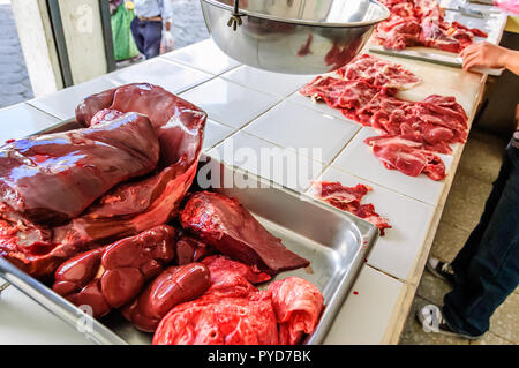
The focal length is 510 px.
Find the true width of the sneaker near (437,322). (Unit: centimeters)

8.8 centimeters

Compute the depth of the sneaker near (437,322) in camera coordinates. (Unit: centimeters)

189.8 centimeters

